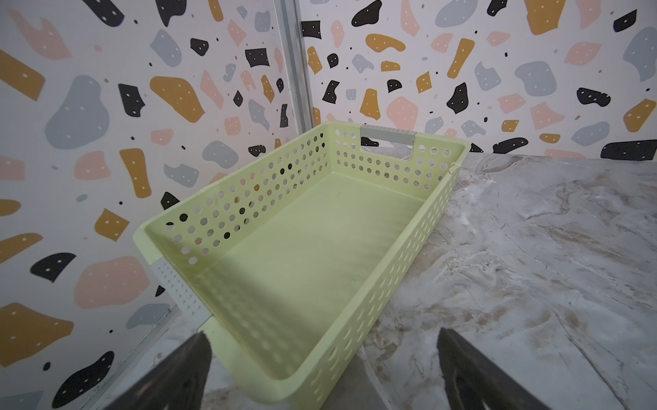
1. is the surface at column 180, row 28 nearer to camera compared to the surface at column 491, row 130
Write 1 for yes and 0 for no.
1
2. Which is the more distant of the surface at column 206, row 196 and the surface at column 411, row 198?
surface at column 411, row 198
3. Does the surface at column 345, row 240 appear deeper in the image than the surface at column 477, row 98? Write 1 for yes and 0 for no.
0
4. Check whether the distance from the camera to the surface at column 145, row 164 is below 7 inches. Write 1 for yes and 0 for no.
0
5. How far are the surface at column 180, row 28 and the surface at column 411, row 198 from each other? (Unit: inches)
14
